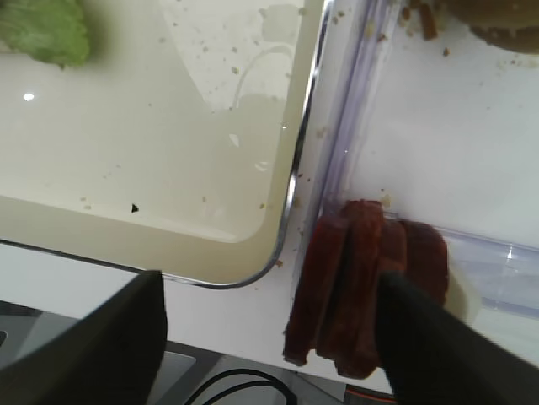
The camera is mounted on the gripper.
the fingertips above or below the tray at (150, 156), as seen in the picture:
below
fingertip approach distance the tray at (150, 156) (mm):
86
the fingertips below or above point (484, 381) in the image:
above
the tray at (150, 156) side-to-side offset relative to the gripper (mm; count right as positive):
-56
